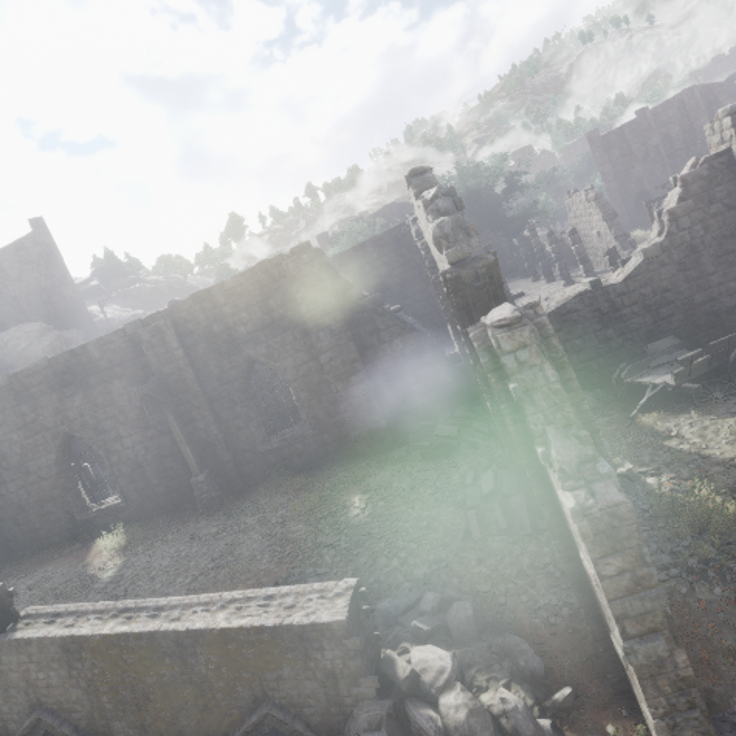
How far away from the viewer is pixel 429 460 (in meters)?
15.1

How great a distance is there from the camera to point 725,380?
13.8 metres

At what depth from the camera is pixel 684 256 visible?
50.4 ft

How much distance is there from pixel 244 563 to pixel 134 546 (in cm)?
592

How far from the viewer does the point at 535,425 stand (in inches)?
245

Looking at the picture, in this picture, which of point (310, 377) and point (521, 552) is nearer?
point (521, 552)

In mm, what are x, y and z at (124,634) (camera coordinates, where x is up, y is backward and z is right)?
(-4067, -7985, -3754)

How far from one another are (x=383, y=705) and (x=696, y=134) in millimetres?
59780

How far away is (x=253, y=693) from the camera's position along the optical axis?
7.91 metres

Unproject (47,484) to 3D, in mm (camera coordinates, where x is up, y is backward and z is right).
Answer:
(-4206, -18616, -11827)

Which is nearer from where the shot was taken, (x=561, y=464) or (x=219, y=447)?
(x=561, y=464)

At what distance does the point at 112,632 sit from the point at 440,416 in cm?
1103

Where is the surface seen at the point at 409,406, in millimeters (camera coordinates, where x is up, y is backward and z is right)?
(-1254, -17030, 1412)

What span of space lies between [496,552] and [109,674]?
7.05 m

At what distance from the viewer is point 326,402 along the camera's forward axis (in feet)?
56.5

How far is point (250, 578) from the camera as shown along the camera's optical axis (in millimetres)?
12114

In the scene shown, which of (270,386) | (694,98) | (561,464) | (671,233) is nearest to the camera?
(561,464)

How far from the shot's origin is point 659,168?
50802 mm

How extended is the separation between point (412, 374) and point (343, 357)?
2.42m

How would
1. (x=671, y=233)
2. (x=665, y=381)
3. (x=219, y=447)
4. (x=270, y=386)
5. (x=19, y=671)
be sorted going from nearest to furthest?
1. (x=19, y=671)
2. (x=665, y=381)
3. (x=671, y=233)
4. (x=219, y=447)
5. (x=270, y=386)

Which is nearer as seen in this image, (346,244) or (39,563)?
(39,563)

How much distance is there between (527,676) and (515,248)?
40.5 metres

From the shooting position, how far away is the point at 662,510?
374 inches
